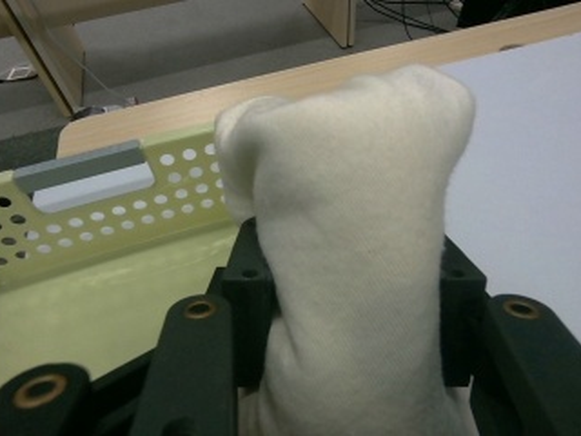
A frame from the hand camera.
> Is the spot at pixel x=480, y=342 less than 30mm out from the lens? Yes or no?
no
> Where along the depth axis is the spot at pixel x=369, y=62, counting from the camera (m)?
about 0.489m
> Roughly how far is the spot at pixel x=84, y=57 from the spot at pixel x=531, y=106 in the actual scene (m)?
about 2.070m
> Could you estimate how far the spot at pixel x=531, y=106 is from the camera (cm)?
about 37.7cm
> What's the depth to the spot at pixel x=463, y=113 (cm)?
about 7.8cm
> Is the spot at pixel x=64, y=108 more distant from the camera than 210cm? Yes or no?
no
